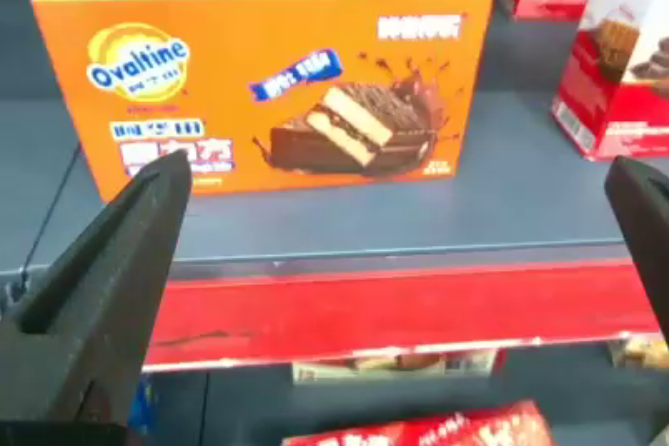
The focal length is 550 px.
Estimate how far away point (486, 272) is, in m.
0.25
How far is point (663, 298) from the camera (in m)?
0.10
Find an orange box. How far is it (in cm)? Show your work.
Location: (270, 69)
Edge pixels: (58, 78), (474, 73)
Apparent span = √((474 - 58)² + (78 - 73)²) = 416 px
Actual span ≈ 18.5 cm
Distance = focal length · actual span / apparent span = 550 · 18.5 / 416 = 24.5 cm
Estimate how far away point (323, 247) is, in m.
0.25
